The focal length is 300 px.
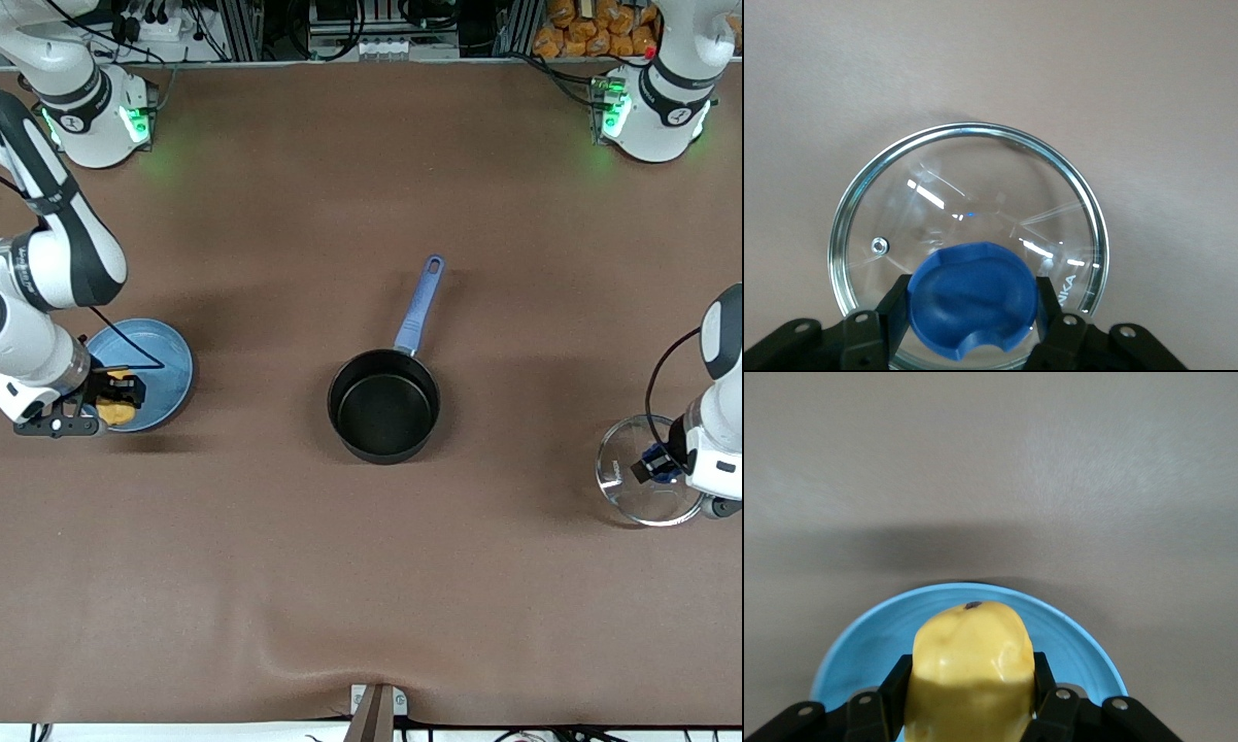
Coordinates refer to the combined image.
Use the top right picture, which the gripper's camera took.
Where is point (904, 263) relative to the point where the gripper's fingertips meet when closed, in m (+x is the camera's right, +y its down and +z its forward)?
(-0.054, -0.008, 0.052)

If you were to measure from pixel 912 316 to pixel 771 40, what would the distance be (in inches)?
8.30

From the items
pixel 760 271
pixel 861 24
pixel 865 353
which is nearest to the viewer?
pixel 865 353

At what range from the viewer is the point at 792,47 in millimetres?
207

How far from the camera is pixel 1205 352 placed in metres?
0.245

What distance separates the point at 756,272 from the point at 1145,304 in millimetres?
305

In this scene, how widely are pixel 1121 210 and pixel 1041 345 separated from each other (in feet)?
0.534

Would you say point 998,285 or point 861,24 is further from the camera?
point 861,24

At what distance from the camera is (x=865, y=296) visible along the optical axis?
8.41 inches

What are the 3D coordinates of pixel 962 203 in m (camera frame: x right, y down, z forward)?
(-0.022, 0.011, 0.213)

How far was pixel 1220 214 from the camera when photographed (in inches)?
9.04

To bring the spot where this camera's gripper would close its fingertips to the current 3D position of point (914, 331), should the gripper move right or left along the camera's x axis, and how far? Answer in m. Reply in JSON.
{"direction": "left", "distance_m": 0.025}

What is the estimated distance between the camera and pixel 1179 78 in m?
0.215

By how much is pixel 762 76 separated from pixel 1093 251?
26.6 cm

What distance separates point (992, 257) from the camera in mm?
138

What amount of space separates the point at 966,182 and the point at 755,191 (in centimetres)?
15.7

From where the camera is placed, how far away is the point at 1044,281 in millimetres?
152

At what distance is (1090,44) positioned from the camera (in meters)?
0.211

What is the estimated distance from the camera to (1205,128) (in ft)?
0.724

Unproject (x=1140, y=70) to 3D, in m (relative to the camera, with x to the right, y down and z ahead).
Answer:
(0.107, -0.085, 0.214)

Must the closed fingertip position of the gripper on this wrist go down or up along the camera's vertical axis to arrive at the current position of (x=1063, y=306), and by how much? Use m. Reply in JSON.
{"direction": "down", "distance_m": 0.025}

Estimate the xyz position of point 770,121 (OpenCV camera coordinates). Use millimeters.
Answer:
(-160, -48, 212)

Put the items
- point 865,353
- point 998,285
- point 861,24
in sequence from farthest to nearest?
point 861,24
point 998,285
point 865,353

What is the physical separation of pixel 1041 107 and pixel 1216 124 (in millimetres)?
132

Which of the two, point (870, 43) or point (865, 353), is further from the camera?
point (870, 43)

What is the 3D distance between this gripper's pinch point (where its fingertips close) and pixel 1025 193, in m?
0.083

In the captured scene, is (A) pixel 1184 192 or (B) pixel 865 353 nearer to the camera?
(B) pixel 865 353
